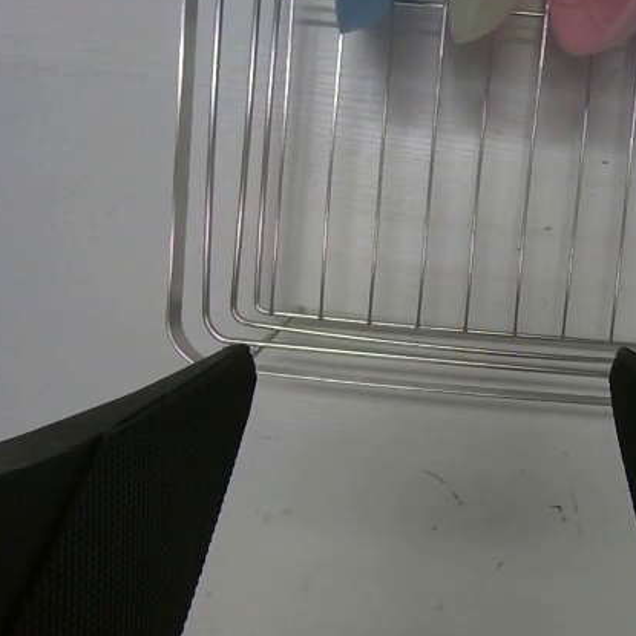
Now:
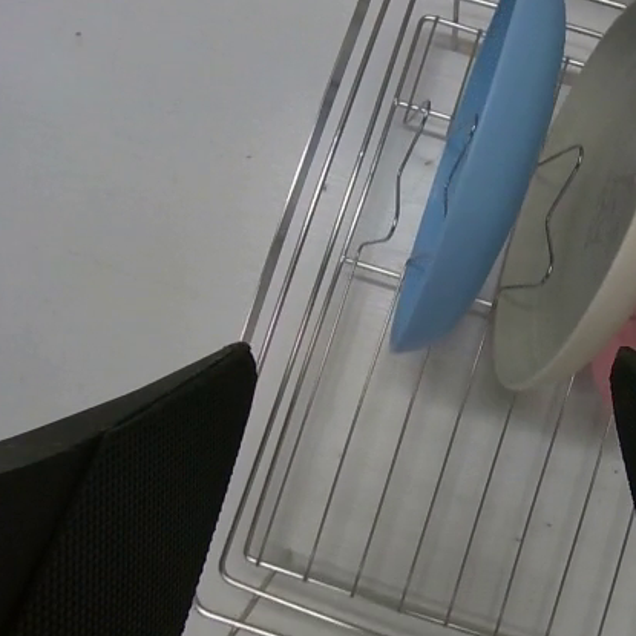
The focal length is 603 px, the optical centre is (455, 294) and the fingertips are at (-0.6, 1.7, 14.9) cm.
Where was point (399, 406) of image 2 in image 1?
[372, 144]
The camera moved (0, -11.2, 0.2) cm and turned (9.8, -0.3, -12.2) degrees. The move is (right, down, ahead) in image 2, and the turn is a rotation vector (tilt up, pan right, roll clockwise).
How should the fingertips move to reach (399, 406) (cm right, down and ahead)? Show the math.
In image 1: (372, 144)
Lens distortion: small
With the camera's turn undone = (372, 144) rotated by (-9.8, 0.3, 12.2) degrees = (399, 236)
Parallax in y = 236 - 406 = -170 px
Pixels from centre = 236 - 294 = -58 px
Depth = (focal length × move down - pixels from centre × move ahead) / parallax = (603 × (-11.2) - (-58) × 0.2) / (-170) = (-6753.6 - (-11.6)) / (-170) = -6742 / (-170) = 39.7 cm
Right of the camera = (x - centre x) × depth / focal length = (399 - 455) × 39.7 / 603 = -3.7 cm
Down from the camera = (y - centre y) × depth / focal length = (406 - 294) × 39.7 / 603 = 7.4 cm
Offset = (right, down, depth) - fingertips = (-3.7, 7.4, 39.7) - (-0.6, 1.7, 14.9) = (-3.1, 5.7, 24.8) cm
Is that point where the fingertips would close? no
